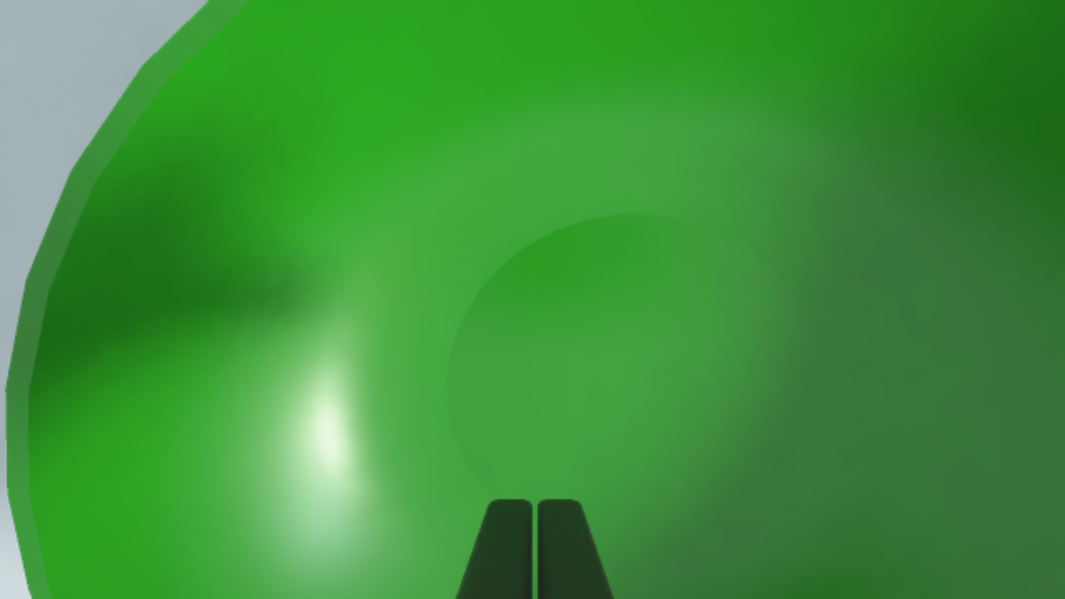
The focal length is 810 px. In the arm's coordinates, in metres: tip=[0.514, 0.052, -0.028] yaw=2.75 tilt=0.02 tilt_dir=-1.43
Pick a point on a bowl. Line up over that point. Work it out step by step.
Bowl: pixel (558, 301)
Going straight down, the gripper lands at: (537, 385)
Gap right in the image ≈ 0.004 m
Gap up in the image ≈ 0.018 m
Image right, in the arm's axes = (cos(yaw), sin(yaw)) = (cos(2.75), sin(2.75)) = (-0.924, 0.382)
Image up, in the arm's axes = (-sin(yaw), cos(yaw)) = (-0.382, -0.924)
Move = gap right × image right + gap up × image up = 0.004 × (-0.924, 0.382) + 0.018 × (-0.382, -0.924) = (-0.011, -0.015) m
Target = tip + move = (0.514, 0.052) + (-0.011, -0.015) = (0.503, 0.037) m
Length of the move = √((-0.011)² + (-0.015)²) = 0.019 m
Lined up before the move (within 0.02 m)? 0.019 < 0.02, so yes
